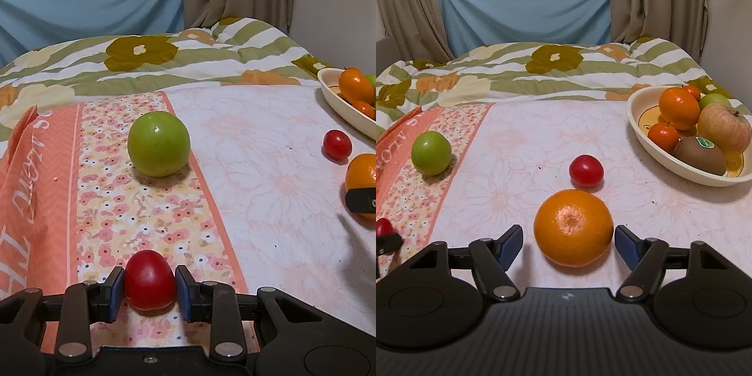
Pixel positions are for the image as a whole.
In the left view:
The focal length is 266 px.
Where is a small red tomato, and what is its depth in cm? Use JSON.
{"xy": [150, 279], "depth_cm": 13.7}
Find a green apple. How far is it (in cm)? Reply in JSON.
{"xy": [158, 143], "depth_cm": 19.4}
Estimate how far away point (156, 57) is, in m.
0.779
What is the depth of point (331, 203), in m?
0.192
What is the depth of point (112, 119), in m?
0.292
